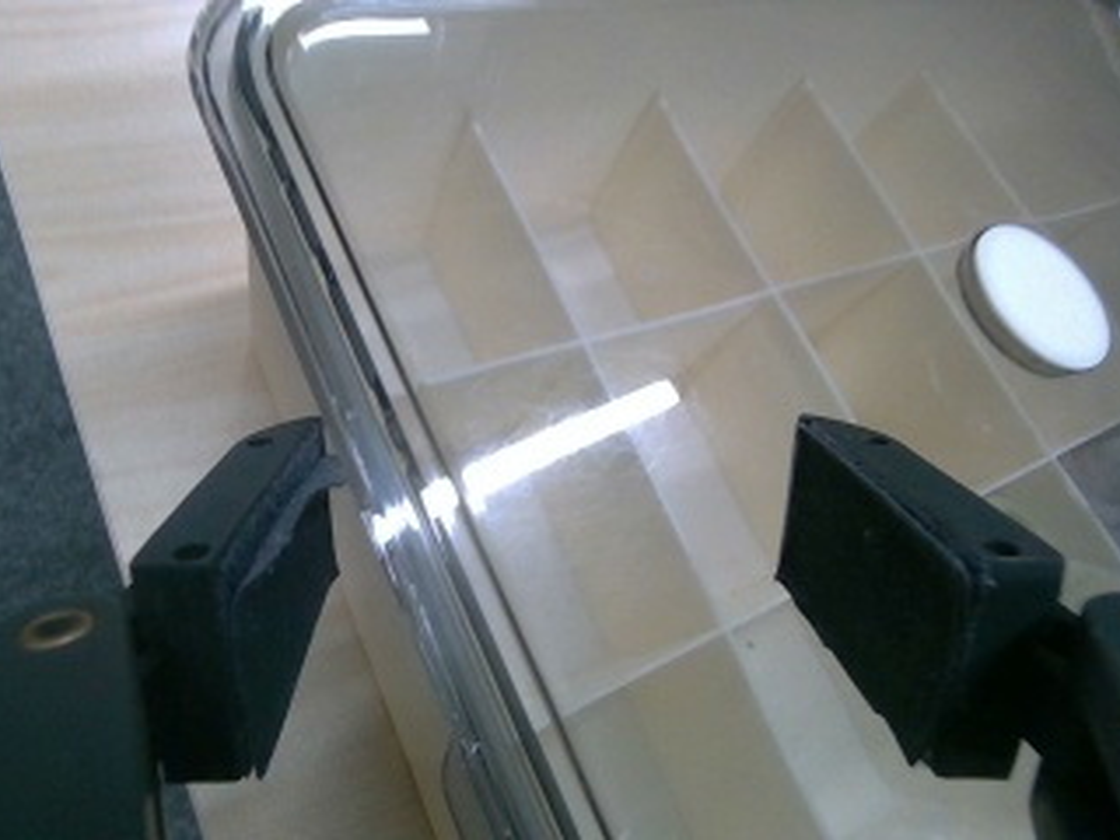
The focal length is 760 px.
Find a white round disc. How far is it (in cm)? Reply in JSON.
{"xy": [1030, 292], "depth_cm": 15.5}
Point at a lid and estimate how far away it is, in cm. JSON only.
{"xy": [617, 215], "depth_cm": 22.3}
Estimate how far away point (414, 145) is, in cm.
17.5
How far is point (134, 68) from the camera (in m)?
0.21
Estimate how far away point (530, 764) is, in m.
0.09
